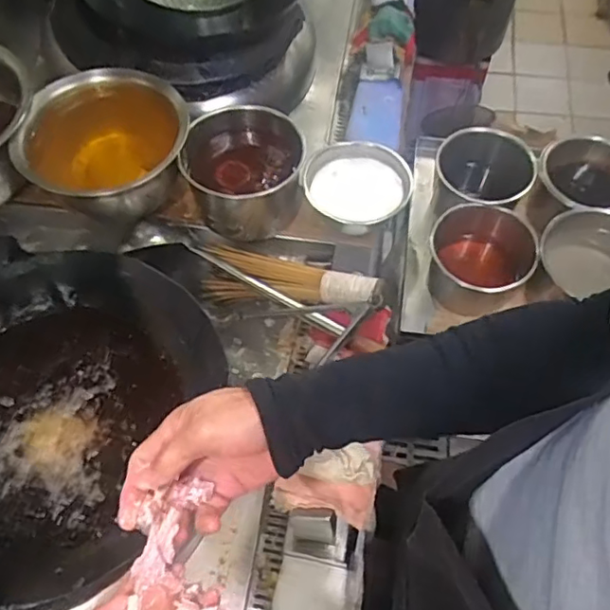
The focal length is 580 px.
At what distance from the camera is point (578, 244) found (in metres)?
0.913

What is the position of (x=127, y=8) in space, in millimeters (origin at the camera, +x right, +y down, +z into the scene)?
(-324, -540, 1062)

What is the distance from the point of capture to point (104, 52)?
1.135 meters

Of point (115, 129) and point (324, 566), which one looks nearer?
point (324, 566)

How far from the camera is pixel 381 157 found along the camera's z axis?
94.3 centimetres

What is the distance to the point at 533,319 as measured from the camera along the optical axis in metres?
0.454

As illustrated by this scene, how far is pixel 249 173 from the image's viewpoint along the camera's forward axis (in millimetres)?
920

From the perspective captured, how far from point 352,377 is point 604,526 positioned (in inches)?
8.32

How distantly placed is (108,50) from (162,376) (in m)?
0.710

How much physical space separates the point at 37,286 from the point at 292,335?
0.378 meters

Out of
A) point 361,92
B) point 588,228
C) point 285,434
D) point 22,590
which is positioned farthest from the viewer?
point 361,92

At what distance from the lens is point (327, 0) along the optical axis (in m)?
1.290

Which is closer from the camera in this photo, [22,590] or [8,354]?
[22,590]

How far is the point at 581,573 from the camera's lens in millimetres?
294

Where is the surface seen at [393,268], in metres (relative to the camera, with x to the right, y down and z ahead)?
(0.162, -0.067, 1.064)

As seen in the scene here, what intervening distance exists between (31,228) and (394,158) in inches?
25.91

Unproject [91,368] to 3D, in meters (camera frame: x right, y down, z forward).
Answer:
(-0.293, 0.088, 0.798)

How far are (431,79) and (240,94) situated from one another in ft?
2.890

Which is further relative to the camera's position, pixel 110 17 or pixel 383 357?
pixel 110 17

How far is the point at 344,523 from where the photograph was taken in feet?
2.344

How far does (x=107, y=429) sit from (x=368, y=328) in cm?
39.0

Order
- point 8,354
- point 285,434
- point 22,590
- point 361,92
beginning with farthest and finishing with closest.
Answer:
point 361,92
point 8,354
point 22,590
point 285,434

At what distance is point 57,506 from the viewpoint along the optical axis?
0.709 metres
